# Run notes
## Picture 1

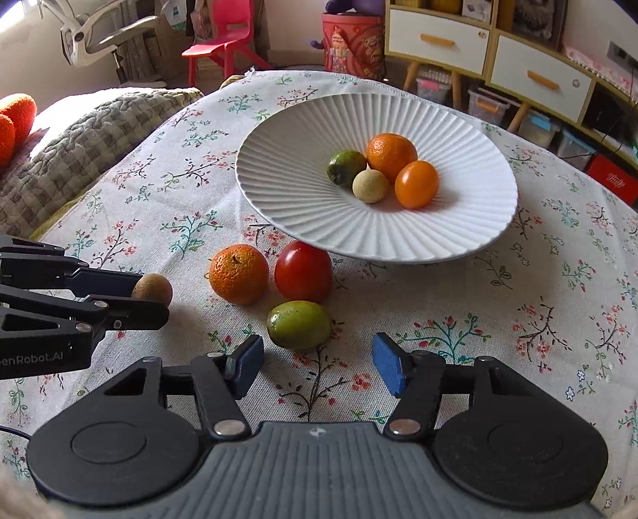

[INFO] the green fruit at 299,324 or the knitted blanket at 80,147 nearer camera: The green fruit.
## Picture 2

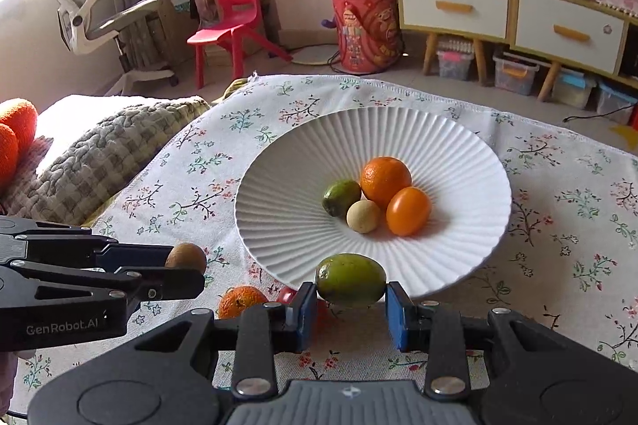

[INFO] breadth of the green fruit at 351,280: 3.1 centimetres.
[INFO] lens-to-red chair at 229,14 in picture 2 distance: 124.7 centimetres.
